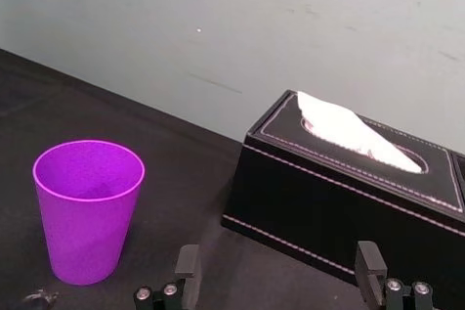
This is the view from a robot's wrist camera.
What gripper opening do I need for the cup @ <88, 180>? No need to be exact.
5 centimeters

